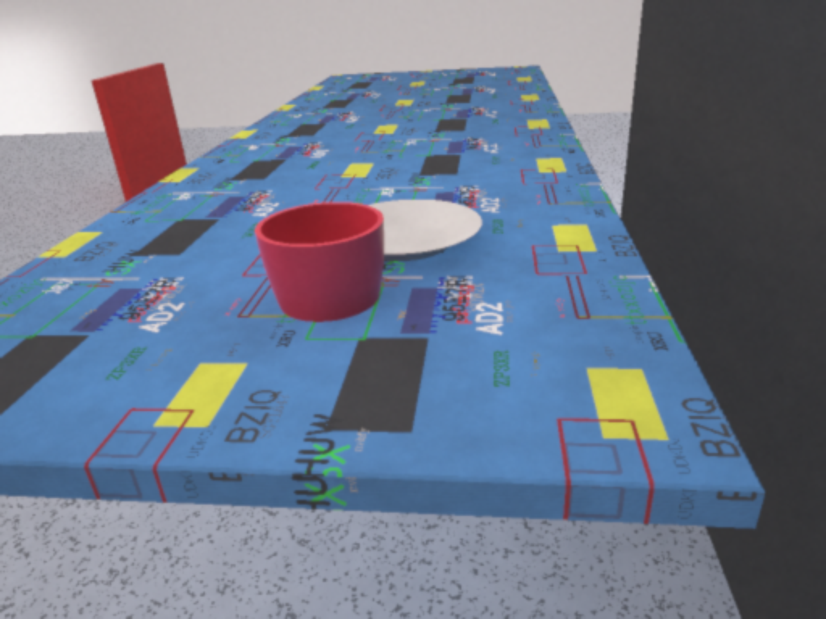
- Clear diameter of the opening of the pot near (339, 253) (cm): 9.7
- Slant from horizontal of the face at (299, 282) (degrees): 83
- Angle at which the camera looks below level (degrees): 28
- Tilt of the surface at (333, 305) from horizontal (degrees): 79
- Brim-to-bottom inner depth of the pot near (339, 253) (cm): 6.6
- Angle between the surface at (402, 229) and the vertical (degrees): 88
